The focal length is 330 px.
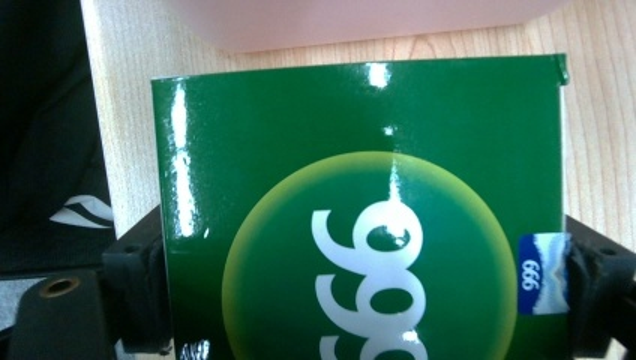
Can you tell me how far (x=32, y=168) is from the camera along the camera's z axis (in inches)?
8.49

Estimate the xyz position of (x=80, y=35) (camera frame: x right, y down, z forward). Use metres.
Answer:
(-0.128, -0.078, 0.175)

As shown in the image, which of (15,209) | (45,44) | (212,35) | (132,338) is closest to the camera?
(132,338)

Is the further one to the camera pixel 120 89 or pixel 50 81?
pixel 50 81

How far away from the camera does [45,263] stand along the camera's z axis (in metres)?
0.266

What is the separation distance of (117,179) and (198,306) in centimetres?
9.2

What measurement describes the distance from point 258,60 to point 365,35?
0.045 meters

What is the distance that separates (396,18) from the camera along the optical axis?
0.122m

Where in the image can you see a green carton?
(360, 218)

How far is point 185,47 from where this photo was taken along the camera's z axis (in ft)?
0.434

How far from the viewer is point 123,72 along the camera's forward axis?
13.1 cm

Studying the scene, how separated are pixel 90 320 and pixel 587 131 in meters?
0.182

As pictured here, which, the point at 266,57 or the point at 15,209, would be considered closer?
the point at 266,57

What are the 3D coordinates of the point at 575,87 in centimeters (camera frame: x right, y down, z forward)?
(11.0, -3.9, 13.9)

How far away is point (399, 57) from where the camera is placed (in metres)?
0.137

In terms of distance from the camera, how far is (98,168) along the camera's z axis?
23.4 centimetres

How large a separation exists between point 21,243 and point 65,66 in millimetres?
174

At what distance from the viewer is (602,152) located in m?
0.140
